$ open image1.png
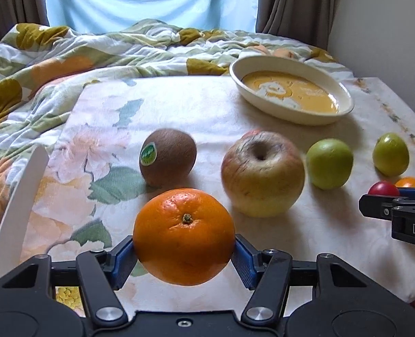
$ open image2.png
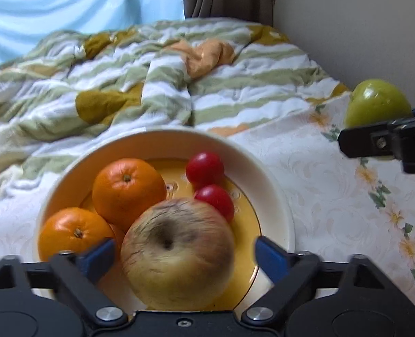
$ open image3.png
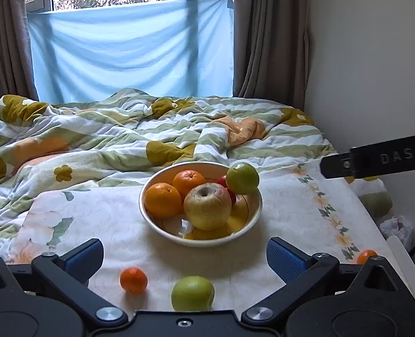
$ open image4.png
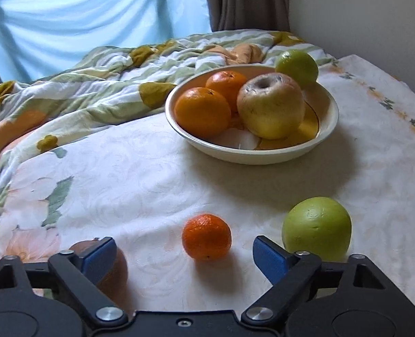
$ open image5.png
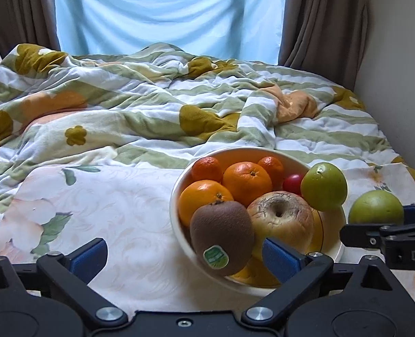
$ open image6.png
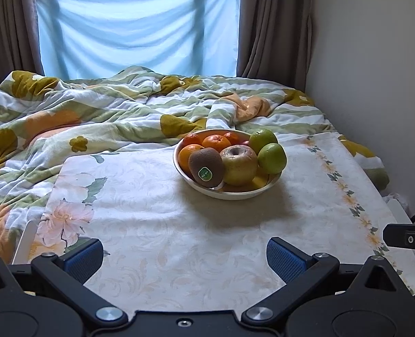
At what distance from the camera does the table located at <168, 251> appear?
Approximately 331 millimeters.
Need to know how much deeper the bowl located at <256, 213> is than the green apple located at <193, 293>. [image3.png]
Approximately 123 millimeters.
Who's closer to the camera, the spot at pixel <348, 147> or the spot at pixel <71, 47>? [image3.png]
The spot at pixel <348, 147>.
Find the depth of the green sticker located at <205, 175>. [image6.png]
Approximately 375 millimeters.
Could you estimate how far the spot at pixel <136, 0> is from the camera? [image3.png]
Approximately 1236 millimeters.
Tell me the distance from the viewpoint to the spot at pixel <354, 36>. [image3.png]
Approximately 886 millimeters.
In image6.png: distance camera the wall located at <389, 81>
Approximately 801 millimeters.
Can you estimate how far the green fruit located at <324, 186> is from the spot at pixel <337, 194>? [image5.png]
Approximately 19 millimeters.
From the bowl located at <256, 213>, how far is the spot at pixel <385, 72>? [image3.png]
Approximately 862 millimeters.
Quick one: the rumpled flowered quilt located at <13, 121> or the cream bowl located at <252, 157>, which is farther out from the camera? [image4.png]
The rumpled flowered quilt.
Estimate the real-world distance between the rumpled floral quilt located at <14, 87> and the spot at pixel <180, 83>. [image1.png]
Approximately 694 millimeters.
